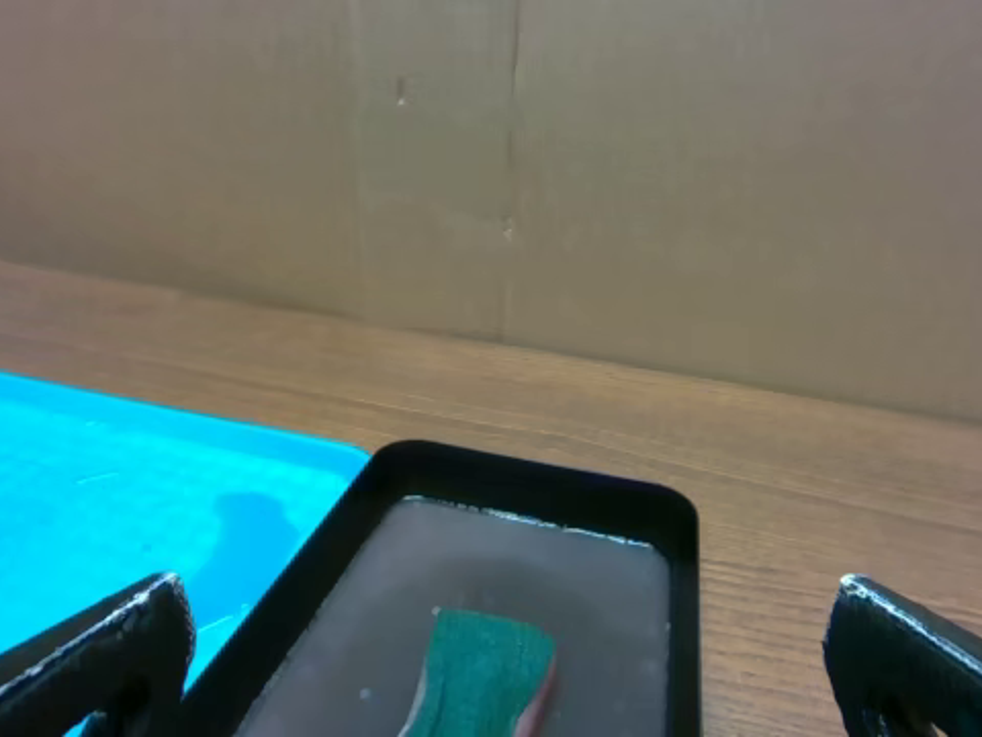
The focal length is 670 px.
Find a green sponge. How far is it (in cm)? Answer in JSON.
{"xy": [485, 676], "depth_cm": 28.9}
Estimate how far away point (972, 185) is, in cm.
49.1
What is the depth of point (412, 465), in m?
0.406
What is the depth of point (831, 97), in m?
0.491
